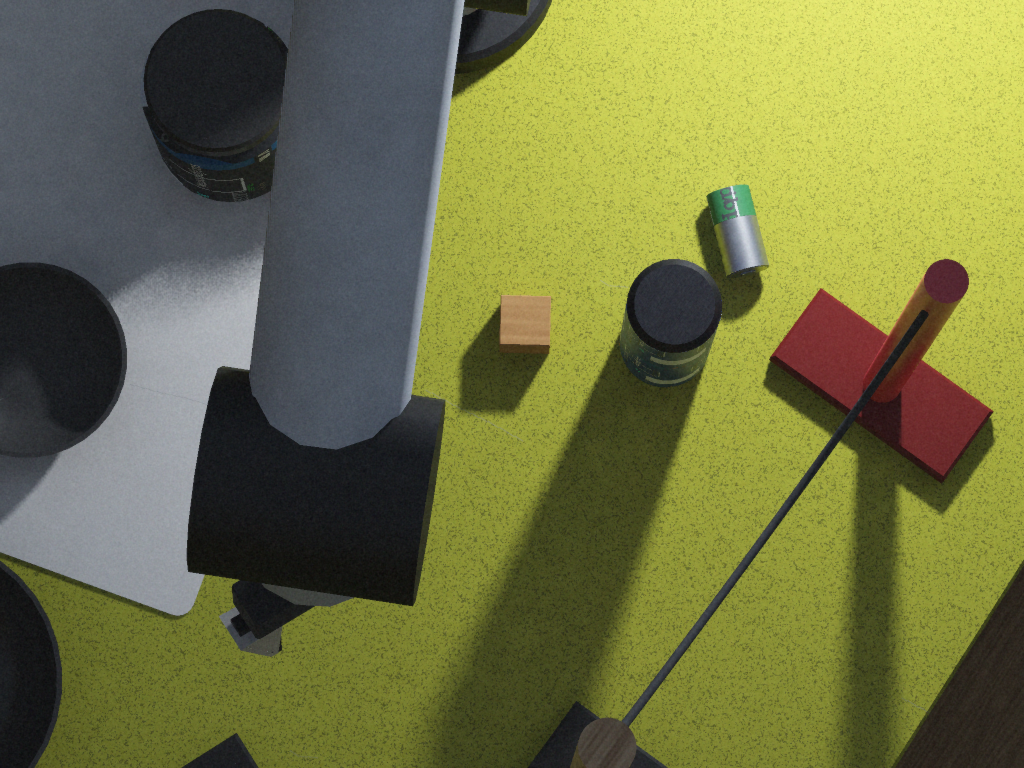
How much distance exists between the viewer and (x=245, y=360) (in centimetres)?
232.5

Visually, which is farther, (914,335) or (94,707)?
(94,707)

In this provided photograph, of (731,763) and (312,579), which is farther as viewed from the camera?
(731,763)

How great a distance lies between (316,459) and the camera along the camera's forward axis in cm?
181.6

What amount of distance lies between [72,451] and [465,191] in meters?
0.28

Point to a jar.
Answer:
(216,102)

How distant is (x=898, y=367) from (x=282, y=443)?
487 mm

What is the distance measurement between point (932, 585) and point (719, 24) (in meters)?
0.36

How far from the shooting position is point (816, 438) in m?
2.32

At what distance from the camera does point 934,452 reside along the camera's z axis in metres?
2.31

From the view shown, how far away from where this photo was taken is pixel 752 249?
7.586 feet

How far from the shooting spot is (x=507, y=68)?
7.724 feet

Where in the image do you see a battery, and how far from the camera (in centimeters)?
(737, 231), 231.3 centimeters

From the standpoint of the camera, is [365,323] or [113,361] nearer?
[365,323]

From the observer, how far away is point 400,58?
175.9 centimetres

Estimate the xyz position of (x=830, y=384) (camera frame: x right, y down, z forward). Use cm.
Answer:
(18.6, 0.0, 231.1)

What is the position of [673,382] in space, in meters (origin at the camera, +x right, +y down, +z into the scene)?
(0.094, -0.001, 2.304)

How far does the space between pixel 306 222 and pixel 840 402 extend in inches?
23.60

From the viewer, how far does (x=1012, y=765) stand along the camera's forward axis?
10.346 feet
